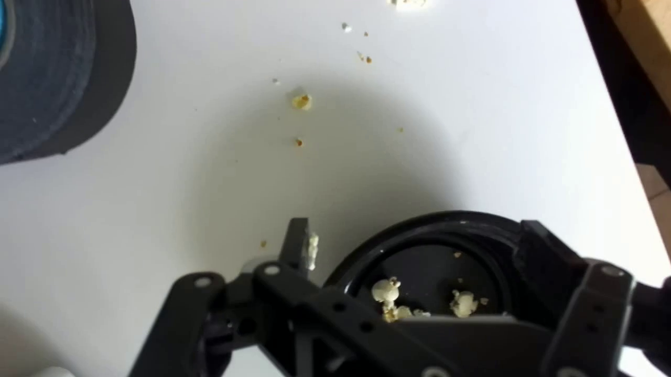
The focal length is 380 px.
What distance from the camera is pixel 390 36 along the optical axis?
245 mm

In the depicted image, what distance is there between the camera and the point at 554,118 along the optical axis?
264mm

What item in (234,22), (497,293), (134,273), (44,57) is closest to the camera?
(44,57)

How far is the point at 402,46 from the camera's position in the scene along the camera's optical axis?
0.25m

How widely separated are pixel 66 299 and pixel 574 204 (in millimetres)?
361

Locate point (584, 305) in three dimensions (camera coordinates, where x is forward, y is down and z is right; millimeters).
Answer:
(92, 27, 59)

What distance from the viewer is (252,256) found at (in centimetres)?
26.6

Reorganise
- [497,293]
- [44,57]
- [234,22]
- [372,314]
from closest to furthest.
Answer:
[372,314], [44,57], [234,22], [497,293]

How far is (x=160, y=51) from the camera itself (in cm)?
23.7

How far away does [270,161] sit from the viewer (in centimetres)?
25.4

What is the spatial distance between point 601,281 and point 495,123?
171mm

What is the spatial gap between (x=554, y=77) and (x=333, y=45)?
15.0 cm

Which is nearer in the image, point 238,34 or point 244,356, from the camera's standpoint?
point 238,34

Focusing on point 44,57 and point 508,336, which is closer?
point 508,336

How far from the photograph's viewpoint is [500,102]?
0.850 ft

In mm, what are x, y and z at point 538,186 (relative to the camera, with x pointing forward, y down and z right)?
(273, -3, 142)

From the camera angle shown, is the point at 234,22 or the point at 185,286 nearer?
the point at 185,286

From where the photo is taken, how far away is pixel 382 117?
0.836 feet

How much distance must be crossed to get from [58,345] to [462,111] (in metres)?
0.32

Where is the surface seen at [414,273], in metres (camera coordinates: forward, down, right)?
(0.275, 0.060, 0.055)

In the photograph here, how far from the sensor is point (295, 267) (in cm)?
12.3

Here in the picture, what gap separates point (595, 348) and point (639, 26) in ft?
0.94

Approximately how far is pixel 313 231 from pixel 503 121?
0.493ft
